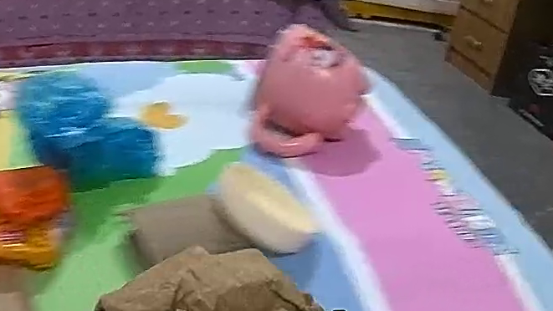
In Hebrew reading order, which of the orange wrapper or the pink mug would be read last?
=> the orange wrapper
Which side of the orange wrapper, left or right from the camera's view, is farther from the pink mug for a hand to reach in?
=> left
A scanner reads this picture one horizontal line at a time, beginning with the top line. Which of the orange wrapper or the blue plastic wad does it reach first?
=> the blue plastic wad
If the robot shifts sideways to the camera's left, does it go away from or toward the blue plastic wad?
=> toward
